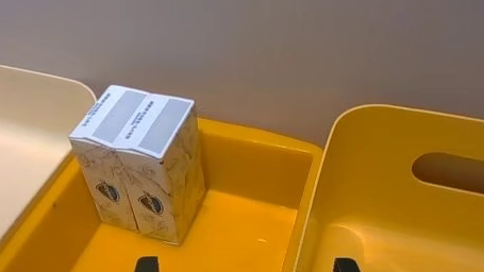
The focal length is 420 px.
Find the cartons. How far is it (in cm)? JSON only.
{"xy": [138, 162], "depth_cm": 26.9}
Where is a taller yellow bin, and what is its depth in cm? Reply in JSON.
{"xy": [432, 251], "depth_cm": 32.3}
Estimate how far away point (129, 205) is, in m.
0.317
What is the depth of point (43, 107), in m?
0.394
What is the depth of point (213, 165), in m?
0.350
